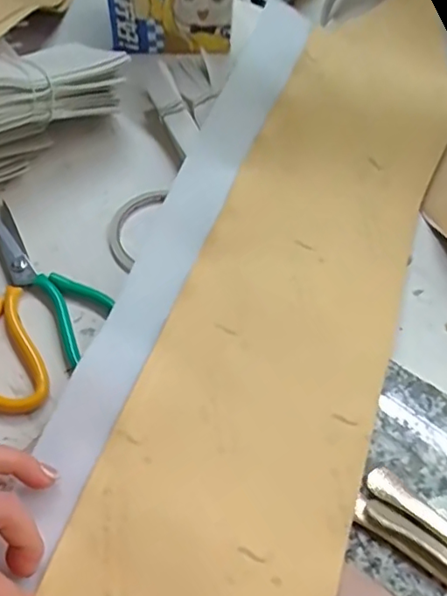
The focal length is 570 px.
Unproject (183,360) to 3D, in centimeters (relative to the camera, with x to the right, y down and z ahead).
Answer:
(-2.7, 4.2, 37.2)

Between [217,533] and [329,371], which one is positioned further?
[329,371]

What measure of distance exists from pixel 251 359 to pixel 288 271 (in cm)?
8.3

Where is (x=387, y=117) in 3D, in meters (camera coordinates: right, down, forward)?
(0.134, -0.147, 0.492)

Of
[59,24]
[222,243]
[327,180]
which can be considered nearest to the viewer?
[222,243]

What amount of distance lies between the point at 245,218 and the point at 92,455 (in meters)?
0.210

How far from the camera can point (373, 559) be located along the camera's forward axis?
305 millimetres

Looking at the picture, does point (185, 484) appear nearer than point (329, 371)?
Yes

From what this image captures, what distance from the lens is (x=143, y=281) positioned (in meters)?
0.397

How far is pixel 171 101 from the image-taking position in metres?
0.534

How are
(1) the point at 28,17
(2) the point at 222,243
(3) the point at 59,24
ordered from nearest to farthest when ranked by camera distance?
(2) the point at 222,243 < (1) the point at 28,17 < (3) the point at 59,24

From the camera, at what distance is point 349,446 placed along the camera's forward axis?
13.47 inches

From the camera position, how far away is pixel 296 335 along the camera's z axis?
0.394m

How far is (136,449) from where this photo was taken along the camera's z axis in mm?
331

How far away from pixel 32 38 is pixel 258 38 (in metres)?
0.297

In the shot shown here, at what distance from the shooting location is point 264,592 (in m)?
0.289

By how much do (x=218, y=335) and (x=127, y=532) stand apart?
0.141m

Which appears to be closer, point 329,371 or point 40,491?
point 40,491

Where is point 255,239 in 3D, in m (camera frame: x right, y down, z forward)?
(0.024, -0.042, 0.431)

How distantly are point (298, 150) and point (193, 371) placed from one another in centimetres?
20.4

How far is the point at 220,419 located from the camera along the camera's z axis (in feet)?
1.150

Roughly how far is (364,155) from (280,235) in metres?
0.109

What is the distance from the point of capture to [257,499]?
32.0 cm
